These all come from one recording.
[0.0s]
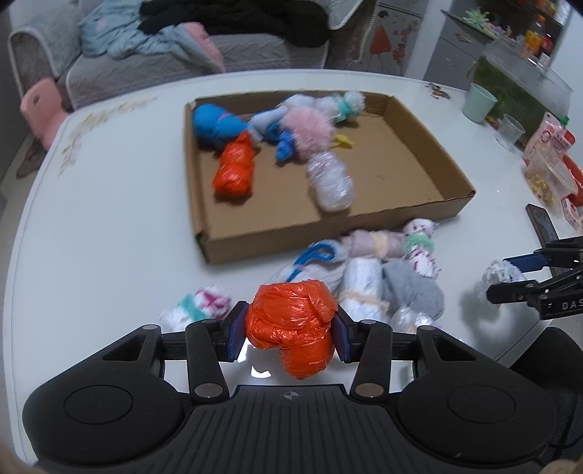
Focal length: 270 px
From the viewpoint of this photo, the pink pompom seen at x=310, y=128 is 29cm away.
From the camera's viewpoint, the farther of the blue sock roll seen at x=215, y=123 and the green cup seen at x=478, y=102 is the green cup.
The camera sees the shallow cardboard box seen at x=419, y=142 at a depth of 35cm.
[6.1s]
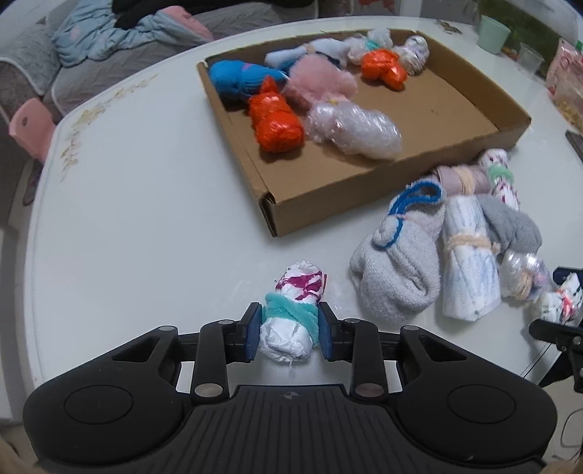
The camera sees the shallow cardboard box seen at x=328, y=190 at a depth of 16cm.
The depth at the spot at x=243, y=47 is 25cm.
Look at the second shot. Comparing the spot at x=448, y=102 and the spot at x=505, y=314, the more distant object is the spot at x=448, y=102.
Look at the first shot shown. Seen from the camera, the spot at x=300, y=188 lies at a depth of 30cm.
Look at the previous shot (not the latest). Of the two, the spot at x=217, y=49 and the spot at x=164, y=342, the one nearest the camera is the spot at x=164, y=342.
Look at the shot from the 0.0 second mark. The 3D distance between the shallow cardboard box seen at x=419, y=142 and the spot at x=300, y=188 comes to 20cm.
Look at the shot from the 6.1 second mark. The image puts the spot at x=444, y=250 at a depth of 16cm.
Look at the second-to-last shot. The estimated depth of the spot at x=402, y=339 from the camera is 10cm.
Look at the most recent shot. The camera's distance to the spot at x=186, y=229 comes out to 21cm.
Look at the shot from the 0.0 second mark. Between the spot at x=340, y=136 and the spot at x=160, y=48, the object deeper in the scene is the spot at x=160, y=48.
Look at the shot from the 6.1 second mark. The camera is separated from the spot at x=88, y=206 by 23cm.
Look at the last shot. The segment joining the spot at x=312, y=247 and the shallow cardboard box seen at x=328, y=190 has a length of 5cm.
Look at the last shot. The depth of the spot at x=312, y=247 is 19cm.
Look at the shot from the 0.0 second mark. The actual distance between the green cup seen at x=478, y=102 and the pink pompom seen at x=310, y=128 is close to 49cm.
